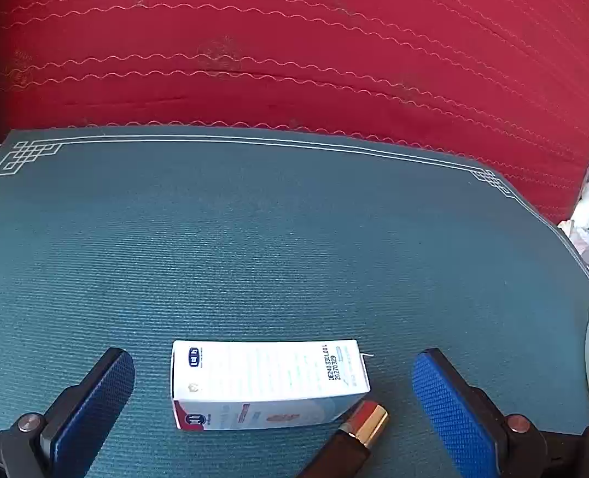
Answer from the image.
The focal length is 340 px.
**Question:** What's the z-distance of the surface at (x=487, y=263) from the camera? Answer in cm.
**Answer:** Roughly 28.6 cm from the viewpoint.

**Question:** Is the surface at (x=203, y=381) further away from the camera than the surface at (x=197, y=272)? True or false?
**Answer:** False

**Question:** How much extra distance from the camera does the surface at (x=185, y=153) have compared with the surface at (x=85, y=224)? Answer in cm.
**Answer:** Roughly 11.1 cm farther from the camera.

